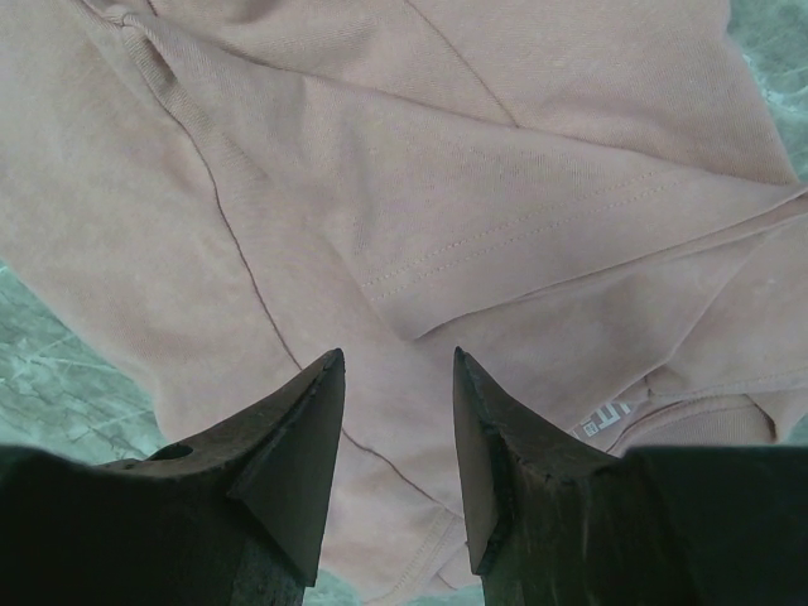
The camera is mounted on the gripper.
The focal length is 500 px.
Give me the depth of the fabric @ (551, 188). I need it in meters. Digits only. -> 0.173
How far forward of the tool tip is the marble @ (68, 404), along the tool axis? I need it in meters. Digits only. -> 0.019
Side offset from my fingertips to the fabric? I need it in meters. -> right by 0.053
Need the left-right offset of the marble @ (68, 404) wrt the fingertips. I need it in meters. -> left by 0.145
